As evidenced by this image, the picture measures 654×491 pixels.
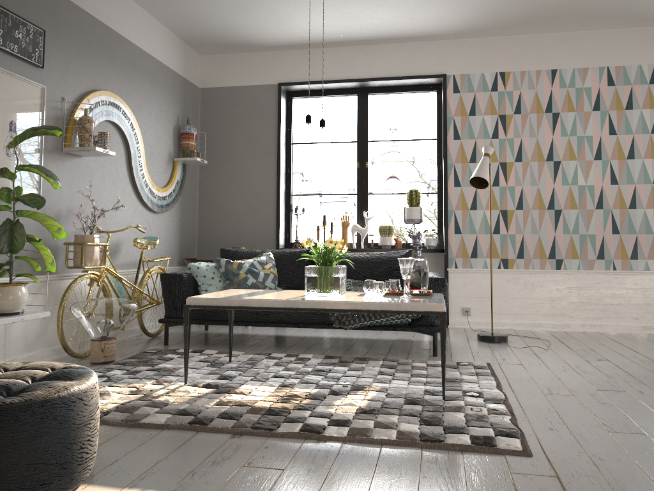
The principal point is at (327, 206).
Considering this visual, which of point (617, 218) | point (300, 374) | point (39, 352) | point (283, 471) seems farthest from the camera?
point (617, 218)

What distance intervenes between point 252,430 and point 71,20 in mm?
3373

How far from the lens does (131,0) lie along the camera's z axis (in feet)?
16.6

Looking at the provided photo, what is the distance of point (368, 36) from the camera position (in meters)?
5.88

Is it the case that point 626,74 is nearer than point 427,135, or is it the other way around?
point 626,74

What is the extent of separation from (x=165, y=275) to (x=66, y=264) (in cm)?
86

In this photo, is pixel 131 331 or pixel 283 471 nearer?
pixel 283 471

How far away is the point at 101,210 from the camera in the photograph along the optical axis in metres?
4.32

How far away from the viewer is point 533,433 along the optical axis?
2436 millimetres

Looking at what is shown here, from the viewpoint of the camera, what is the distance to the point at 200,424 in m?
2.47

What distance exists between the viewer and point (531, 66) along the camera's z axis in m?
5.79

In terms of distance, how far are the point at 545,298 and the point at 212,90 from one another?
4221 mm

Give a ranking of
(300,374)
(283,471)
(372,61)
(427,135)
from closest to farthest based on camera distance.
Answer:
(283,471) < (300,374) < (372,61) < (427,135)

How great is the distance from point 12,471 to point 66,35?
11.2ft

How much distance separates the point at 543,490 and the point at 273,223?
4.60 meters

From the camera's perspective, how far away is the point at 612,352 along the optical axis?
4377 mm

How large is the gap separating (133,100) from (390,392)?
11.5 feet

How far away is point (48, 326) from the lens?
12.9ft

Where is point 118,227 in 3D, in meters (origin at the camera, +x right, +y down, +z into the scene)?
(-1.78, 0.17, 4.82)

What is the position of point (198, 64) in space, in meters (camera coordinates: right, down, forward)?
(-1.47, -1.63, 6.48)

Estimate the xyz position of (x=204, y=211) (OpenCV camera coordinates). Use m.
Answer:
(-1.39, 0.05, 6.37)

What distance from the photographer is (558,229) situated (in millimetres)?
5628
